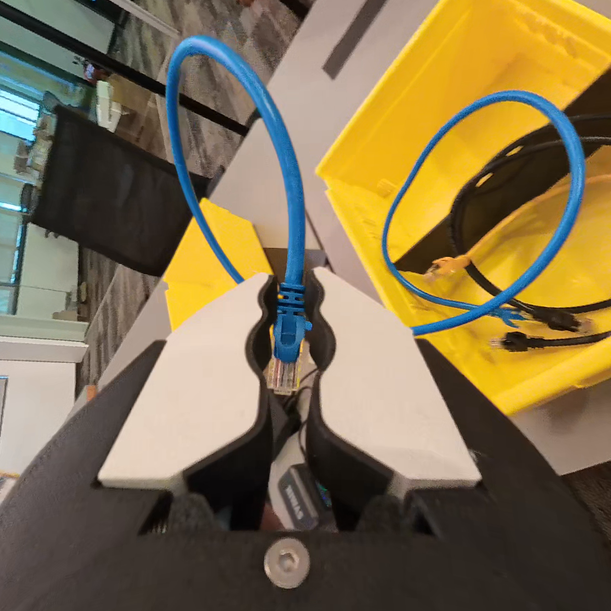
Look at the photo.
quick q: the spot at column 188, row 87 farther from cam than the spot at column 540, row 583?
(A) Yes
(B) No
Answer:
(A)
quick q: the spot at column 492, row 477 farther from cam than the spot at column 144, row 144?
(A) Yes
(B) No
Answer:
(B)
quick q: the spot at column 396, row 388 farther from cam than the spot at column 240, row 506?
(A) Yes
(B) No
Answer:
(B)
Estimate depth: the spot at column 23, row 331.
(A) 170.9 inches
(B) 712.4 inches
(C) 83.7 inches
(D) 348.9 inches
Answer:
(A)
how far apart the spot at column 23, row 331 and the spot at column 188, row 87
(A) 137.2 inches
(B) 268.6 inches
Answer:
(A)
